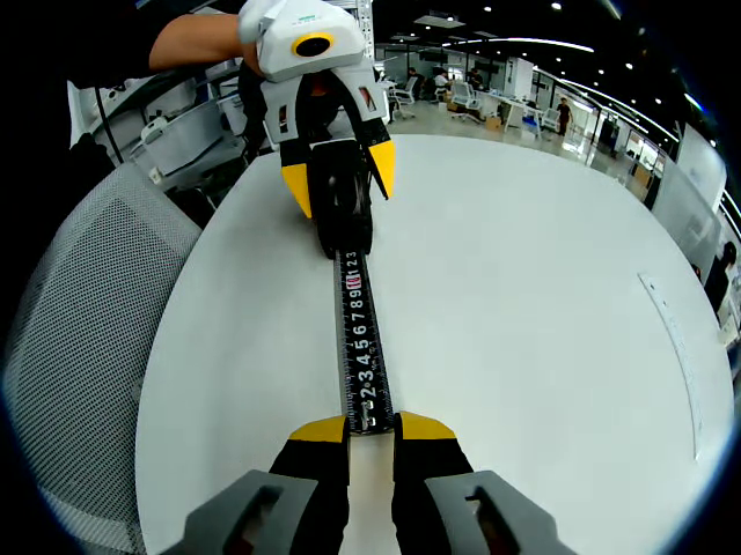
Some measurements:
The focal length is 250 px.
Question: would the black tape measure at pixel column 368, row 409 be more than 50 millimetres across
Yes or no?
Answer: no

